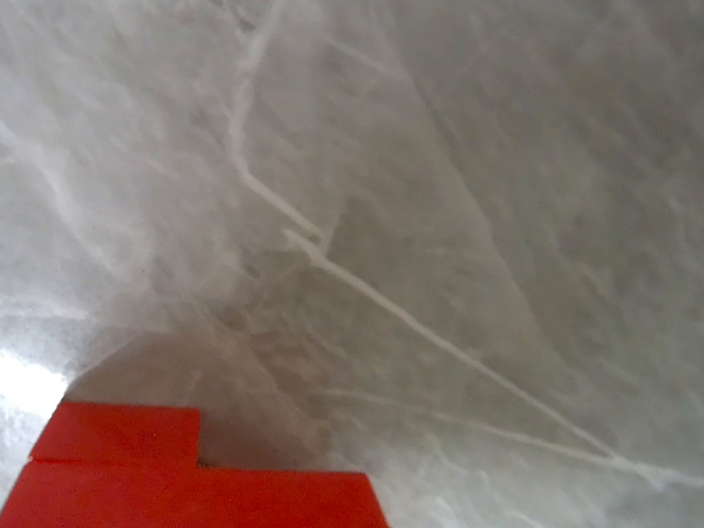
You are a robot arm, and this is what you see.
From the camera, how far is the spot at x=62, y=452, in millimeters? Looks like 87 millimeters.
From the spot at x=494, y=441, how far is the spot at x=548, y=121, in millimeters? Somewhere around 63 millimeters.
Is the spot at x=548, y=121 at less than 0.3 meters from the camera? Yes
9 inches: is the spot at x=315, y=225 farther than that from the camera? No
